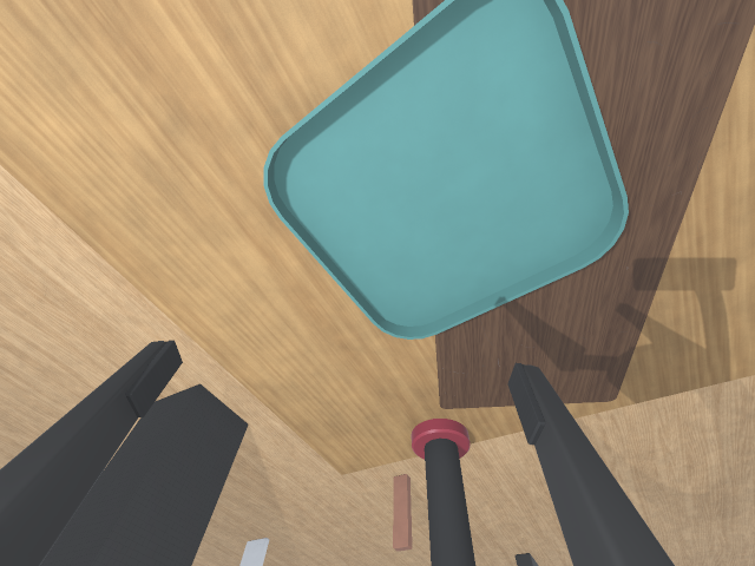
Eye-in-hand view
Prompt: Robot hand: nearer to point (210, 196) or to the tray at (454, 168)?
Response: The tray

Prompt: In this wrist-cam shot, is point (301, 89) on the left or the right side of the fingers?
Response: Left

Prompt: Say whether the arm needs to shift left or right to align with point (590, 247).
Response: Right

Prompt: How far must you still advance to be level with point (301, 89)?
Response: 10.0 in

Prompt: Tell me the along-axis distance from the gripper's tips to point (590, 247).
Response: 9.9 in

